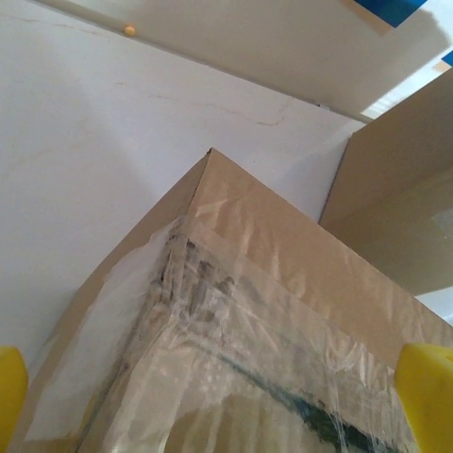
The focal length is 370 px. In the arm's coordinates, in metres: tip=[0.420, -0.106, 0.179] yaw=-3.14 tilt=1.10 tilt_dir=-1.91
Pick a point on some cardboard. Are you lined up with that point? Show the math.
Cardboard: at (250, 230)
Going straight down, the gripper lands at: (209, 364)
Gap right in the image: about 0.017 m
Gap up in the image: about 0.044 m
Image right, in the arm's axes = (cos(yaw), sin(yaw)) = (cos(-3.14), sin(-3.14)) = (-1.000, -0.002)
Image up, in the arm's axes = (-sin(yaw), cos(yaw)) = (0.002, -1.000)
Move = gap right * image right + gap up * image up = 0.017 * (-1.000, -0.002) + 0.044 * (0.002, -1.000) = (-0.017, -0.044) m
Target = tip + move = (0.420, -0.106) + (-0.017, -0.044) = (0.403, -0.150) m
Length of the move = sqrt((-0.017)^2 + (-0.044)^2) = 0.047 m
Lined up (within 0.02 m)? 0.047 >= 0.02, so no
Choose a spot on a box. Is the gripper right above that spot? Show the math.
Box: at (415, 202)
Going straight down, the gripper lands at: (209, 364)
Gap right in the image: about 0.262 m
Gap up in the image: about 0.177 m
Image right, in the arm's axes = (cos(yaw), sin(yaw)) = (cos(-3.14), sin(-3.14)) = (-1.000, -0.002)
Image up, in the arm's axes = (-sin(yaw), cos(yaw)) = (0.002, -1.000)
Move = gap right * image right + gap up * image up = 0.262 * (-1.000, -0.002) + 0.177 * (0.002, -1.000) = (-0.262, -0.178) m
Target = tip + move = (0.420, -0.106) + (-0.262, -0.178) = (0.158, -0.284) m
Length of the move = sqrt((-0.262)^2 + (-0.178)^2) = 0.317 m
Lined up (within 0.02 m)? 0.317 >= 0.02, so no
